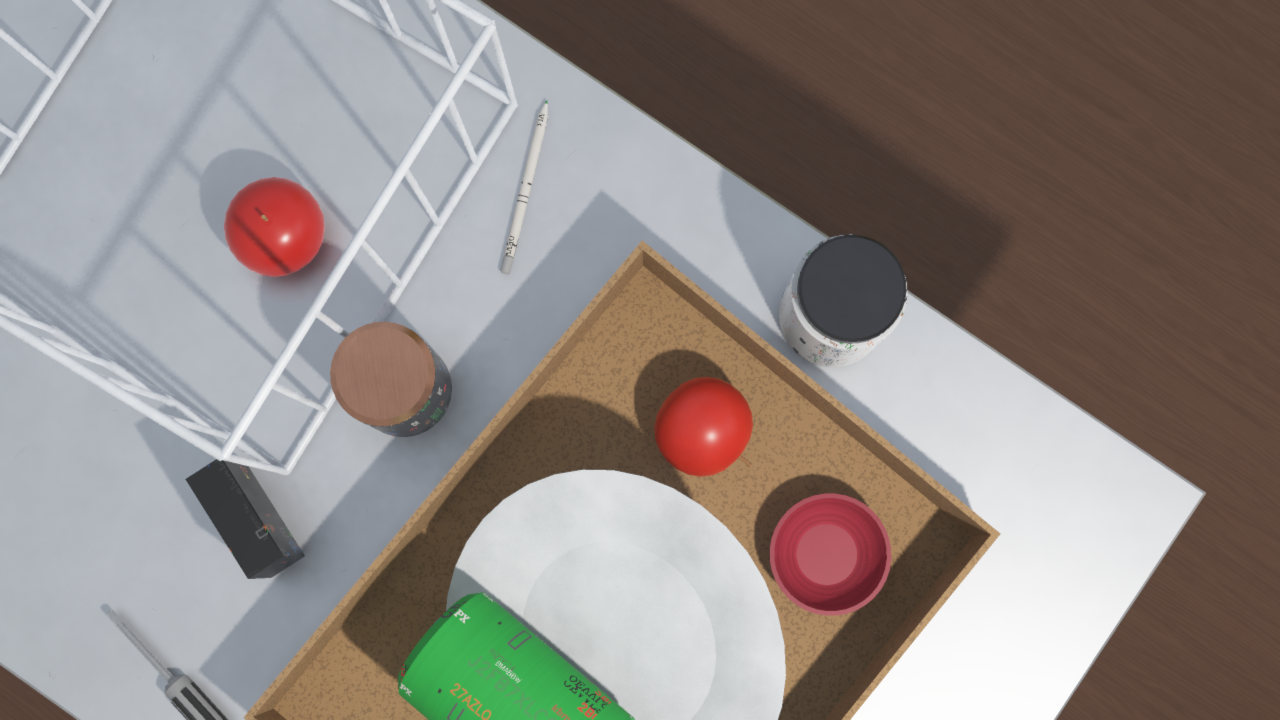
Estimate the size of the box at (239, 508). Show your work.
Actual span ≈ 8.6 cm
Opposite edges: (211, 463), (279, 572)
Span in the image = √((279 - 211)² + (572 - 463)²) = 128 px
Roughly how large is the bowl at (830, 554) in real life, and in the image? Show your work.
Actual span ≈ 8.0 cm
Opposite edges: (830, 494), (830, 615)
Span in the image = 615 - 494 = 121 px
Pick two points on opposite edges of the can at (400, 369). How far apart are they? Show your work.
Actual span ≈ 6.5 cm
Opposite edges: (353, 417), (427, 344)
Span in the image = √((427 - 353)² + (417 - 344)²) = 104 px
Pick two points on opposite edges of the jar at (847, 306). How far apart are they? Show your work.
Actual span ≈ 7.0 cm
Opposite edges: (801, 260), (881, 340)
Span in the image = √((881 - 801)² + (340 - 260)²) = 113 px
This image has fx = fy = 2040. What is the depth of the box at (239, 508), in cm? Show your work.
Depth = focal length × actual span / span in the image = 2040 × 8.6 / 128 = 137.1 cm
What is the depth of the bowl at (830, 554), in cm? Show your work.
Depth = focal length × actual span / span in the image = 2040 × 8.0 / 121 = 134.9 cm
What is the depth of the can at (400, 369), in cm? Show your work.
Depth = focal length × actual span / span in the image = 2040 × 6.5 / 104 = 127.5 cm
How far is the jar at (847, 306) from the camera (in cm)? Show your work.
Depth = focal length × actual span / span in the image = 2040 × 7.0 / 113 = 126.4 cm
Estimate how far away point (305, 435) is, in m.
1.389
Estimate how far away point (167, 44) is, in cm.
142.3
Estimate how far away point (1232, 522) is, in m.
2.044
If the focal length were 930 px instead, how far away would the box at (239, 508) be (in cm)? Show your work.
Depth = focal length × actual span / span in the image = 930 × 8.6 / 128 = 62.5 cm
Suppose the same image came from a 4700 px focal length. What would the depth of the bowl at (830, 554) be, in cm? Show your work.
Depth = focal length × actual span / span in the image = 4700 × 8.0 / 121 = 310.7 cm
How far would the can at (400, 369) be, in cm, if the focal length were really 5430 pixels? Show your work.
Depth = focal length × actual span / span in the image = 5430 × 6.5 / 104 = 339.4 cm
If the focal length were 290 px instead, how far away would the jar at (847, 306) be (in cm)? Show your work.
Depth = focal length × actual span / span in the image = 290 × 7.0 / 113 = 18.0 cm
